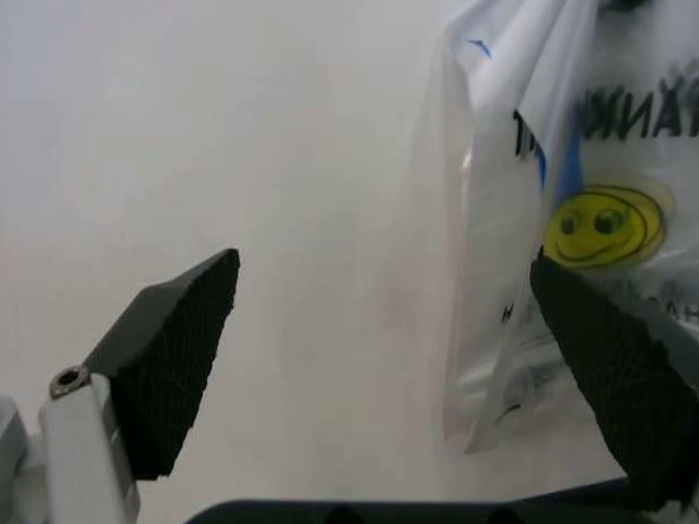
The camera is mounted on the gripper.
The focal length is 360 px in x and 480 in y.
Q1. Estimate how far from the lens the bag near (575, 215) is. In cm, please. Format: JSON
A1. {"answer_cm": 35.4}

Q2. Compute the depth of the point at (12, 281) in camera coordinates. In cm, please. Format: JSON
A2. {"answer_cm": 36.4}

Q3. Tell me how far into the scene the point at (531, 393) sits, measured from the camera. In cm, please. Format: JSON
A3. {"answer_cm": 38.1}

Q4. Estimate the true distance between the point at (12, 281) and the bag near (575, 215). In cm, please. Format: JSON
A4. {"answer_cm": 56.2}

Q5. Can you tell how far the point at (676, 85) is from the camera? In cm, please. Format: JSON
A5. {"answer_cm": 31.3}

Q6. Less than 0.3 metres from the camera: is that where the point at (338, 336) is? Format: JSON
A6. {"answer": false}

